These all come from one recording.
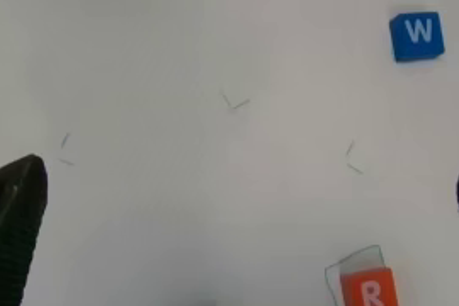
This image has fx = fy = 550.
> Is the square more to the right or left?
right
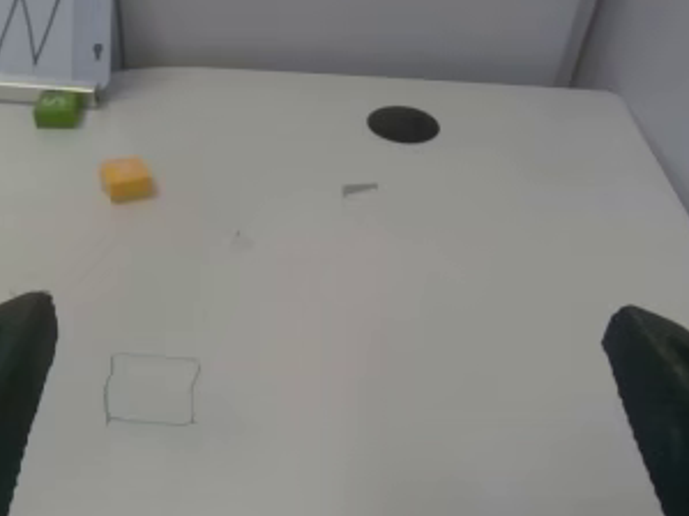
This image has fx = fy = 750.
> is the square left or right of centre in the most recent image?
left
